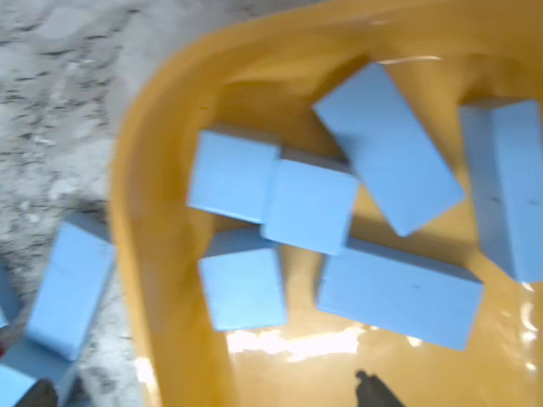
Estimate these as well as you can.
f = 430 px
**Question:** Find the distance between the blue cube at (x=411, y=294) and the blue block at (x=398, y=163). [inches] A rough figure will do.
**Answer:** 2 inches

**Question:** Does the blue cube at (x=411, y=294) have a width larger than 3 inches? Answer yes or no.
**Answer:** No

